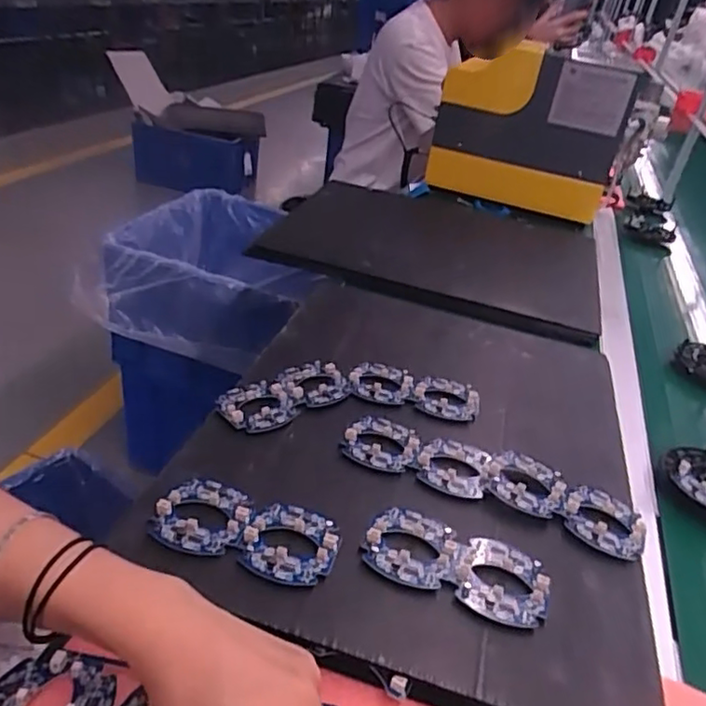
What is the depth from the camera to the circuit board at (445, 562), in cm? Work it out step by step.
Edge pixels: (366, 531), (547, 603)
Physical size across the view ≈ 13.7 cm
Size in pixels = √((547 - 366)² + (603 - 531)²) = 195 px
Focal length ≈ 630 px
Distance = focal length × physical size / size in pixels = 630 × 13.7 / 195 = 44.3 cm
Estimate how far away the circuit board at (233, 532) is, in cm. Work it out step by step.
Edge pixels: (155, 502), (334, 561)
Physical size across the view ≈ 13.2 cm
Size in pixels = √((334 - 155)² + (561 - 502)²) = 188 px
Distance = focal length × physical size / size in pixels = 630 × 13.2 / 188 = 44.2 cm
